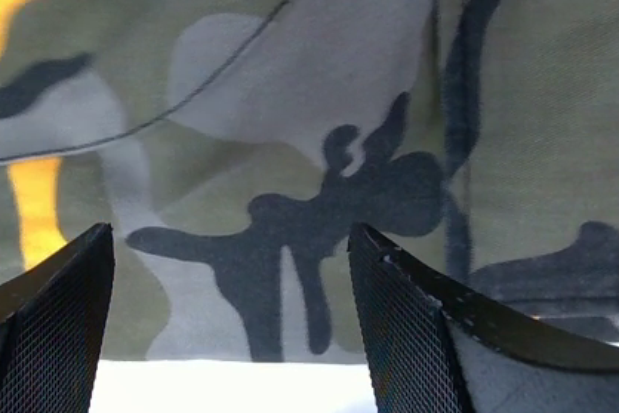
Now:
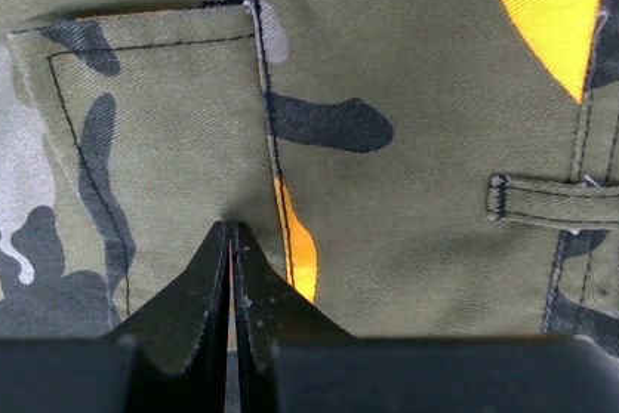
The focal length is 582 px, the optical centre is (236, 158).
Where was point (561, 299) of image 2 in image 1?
out of view
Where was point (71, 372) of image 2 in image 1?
on the gripper
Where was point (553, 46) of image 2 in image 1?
out of view
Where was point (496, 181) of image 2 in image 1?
out of view
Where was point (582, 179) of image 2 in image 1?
out of view
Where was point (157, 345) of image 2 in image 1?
on the gripper
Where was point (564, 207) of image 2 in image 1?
out of view
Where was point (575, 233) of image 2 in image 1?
out of view
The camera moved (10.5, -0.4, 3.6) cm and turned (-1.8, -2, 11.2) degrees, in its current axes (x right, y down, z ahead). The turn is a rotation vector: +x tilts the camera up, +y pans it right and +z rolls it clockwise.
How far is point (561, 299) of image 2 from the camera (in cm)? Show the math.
Match in image 1: out of view, so can't triangulate
Depth by eye ≈ 13.8 cm
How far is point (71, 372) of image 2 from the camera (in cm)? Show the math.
Match in image 1: it moves with the camera, so can't triangulate
Depth by eye ≈ 3.3 cm
